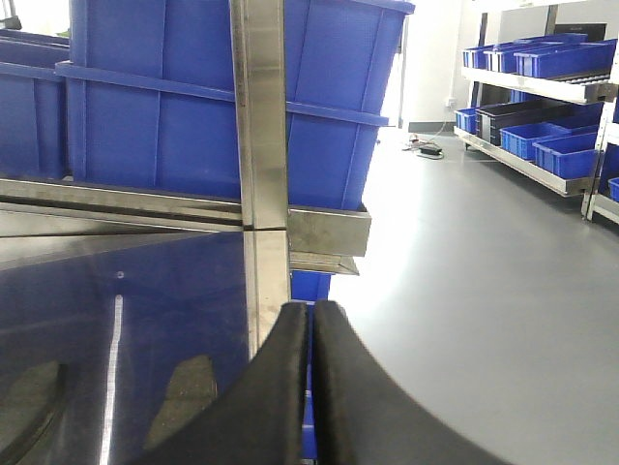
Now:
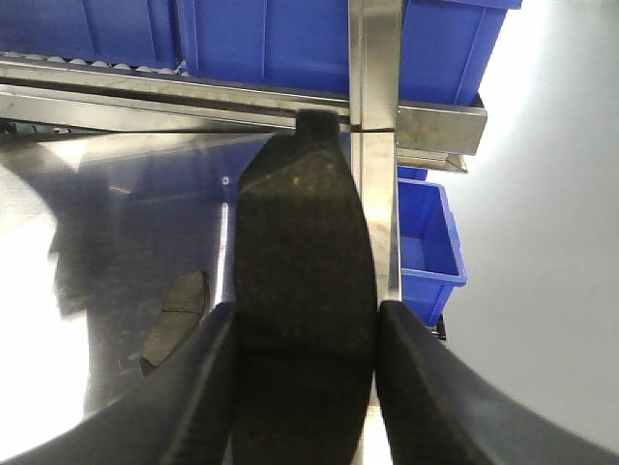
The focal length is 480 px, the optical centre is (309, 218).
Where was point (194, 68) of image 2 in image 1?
[81, 175]
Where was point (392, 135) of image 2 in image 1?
[283, 232]
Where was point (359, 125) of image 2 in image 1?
[251, 225]
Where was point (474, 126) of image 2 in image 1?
[360, 228]
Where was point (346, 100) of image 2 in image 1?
[238, 203]
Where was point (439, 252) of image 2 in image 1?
hidden
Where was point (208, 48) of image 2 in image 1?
[97, 156]
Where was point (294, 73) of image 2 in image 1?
[187, 180]
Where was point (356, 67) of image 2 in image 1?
[246, 168]
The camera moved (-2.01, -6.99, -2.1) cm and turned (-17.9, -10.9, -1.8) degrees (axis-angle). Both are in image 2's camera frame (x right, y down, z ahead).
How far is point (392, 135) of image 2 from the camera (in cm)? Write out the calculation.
Match in image 1: (283, 232)
Lens distortion: small
With the camera's turn undone = (283, 232) rotated by (17.9, 10.9, 1.8) degrees = (378, 78)
Disparity in y = 78 - 135 = -57 px
Pixels from centre = 78 - 218 = -140 px
Depth = (focal length * move down - pixels from centre * move ahead) / disparity = (480 * (-6.99) - (-140) * (-2.1)) / (-57) = (-3355.2 - 294) / (-57) = -3649.2 / (-57) = 64.0 cm
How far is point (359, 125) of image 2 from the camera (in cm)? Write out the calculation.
Match in image 1: (251, 225)
Lens distortion: small
With the camera's turn undone = (251, 225) rotated by (17.9, 10.9, 1.8) degrees = (345, 70)
Disparity in y = 70 - 125 = -55 px
Pixels from centre = 70 - 218 = -148 px
Depth = (focal length * move down - pixels from centre * move ahead) / disparity = (480 * (-6.99) - (-148) * (-2.1)) / (-55) = (-3355.2 - 310.8) / (-55) = -3666 / (-55) = 66.7 cm
